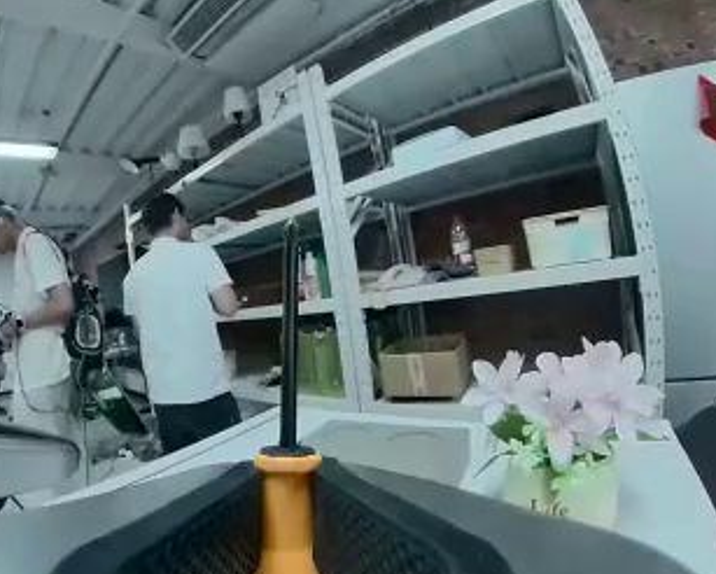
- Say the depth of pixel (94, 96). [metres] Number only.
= 2.119
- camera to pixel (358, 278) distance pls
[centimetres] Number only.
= 135.6
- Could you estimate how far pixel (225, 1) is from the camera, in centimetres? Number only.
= 143.9
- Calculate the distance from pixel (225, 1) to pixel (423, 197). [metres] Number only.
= 1.433
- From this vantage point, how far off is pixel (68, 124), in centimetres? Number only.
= 224.5
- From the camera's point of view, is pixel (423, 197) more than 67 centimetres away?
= Yes
